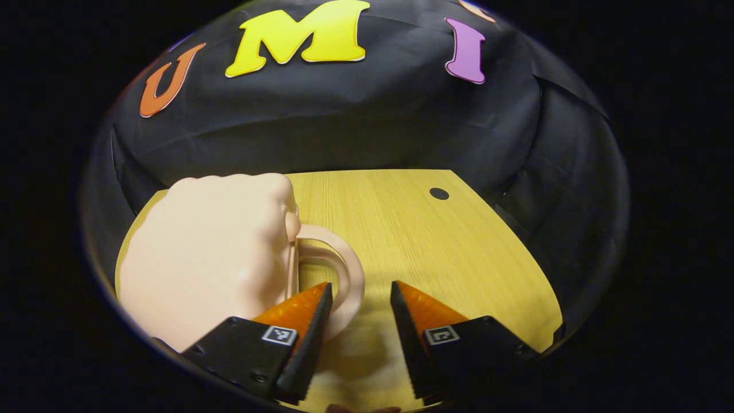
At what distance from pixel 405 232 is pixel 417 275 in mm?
95

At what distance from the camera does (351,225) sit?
1.052 feet

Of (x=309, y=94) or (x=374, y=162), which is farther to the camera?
(x=374, y=162)

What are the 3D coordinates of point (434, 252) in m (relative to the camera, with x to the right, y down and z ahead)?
(0.112, 0.082, 0.275)

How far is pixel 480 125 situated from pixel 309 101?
19.14 inches

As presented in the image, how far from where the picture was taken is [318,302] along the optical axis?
0.10 m

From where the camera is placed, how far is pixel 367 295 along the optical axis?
0.708ft

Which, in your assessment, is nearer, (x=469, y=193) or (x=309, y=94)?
(x=309, y=94)

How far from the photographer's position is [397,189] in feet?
1.38

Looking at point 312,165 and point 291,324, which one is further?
point 312,165

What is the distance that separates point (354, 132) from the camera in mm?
398

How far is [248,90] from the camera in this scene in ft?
0.84

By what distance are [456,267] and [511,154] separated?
2.029ft

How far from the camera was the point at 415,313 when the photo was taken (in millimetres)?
89

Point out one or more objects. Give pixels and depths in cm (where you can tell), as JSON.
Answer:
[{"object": "pink suitcase", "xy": [212, 258]}, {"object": "tabletop", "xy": [436, 252], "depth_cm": 27.5}]

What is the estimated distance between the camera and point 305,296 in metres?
0.11

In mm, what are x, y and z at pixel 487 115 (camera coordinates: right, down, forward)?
(377, -328, 401)

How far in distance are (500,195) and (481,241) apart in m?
0.52
